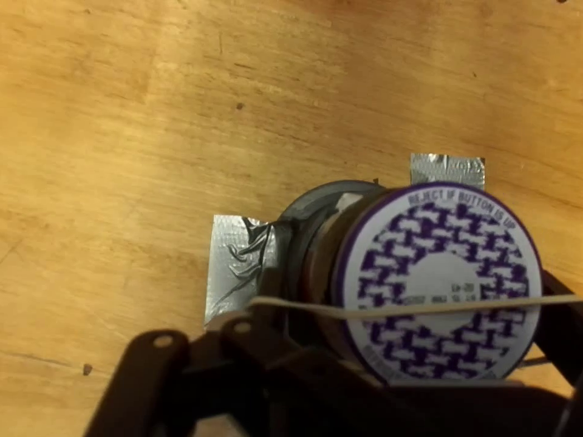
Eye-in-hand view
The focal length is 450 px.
d(point (375, 150), point (291, 203)) (cm): 6.1
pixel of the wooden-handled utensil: not in frame
point (85, 42) vs the pale elastic at (403, 311) closest: pale elastic at (403, 311)
